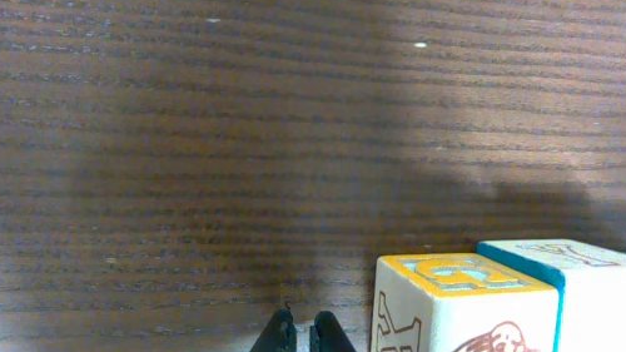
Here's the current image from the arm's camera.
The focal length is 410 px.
- pixel x=4, y=90 z-depth: 8.2 centimeters.
- pixel x=405, y=19 z-depth: 10.3 centimeters.
- pixel x=150, y=256 z-depth: 9.2 centimeters.
- pixel x=230, y=315 z-depth: 9.8 centimeters.
- pixel x=473, y=70 z-depth: 10.9 centimeters.
- pixel x=470, y=232 z-depth: 11.3 centimeters.
- point-to-point distance pixel x=470, y=232–pixel x=405, y=19: 5.9 centimeters.
- pixel x=180, y=293 depth from viewpoint: 9.5 centimeters.
